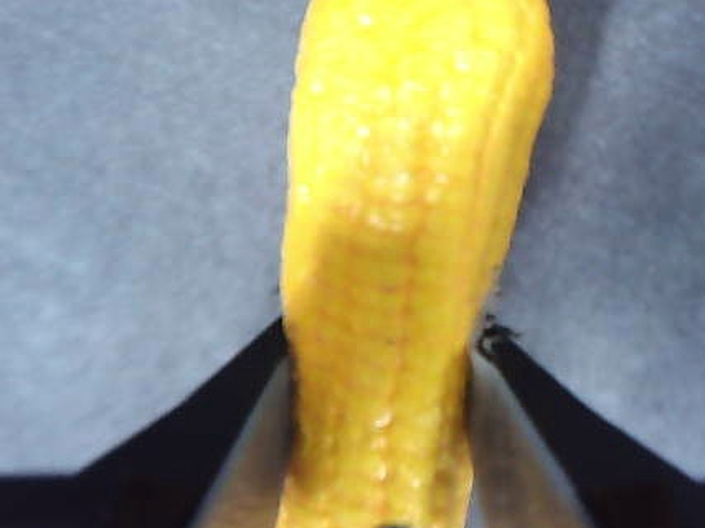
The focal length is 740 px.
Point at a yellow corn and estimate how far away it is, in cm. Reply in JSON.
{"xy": [426, 40], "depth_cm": 10.2}
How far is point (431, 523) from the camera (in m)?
0.115
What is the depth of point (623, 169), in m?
0.146
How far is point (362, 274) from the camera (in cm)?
10.7
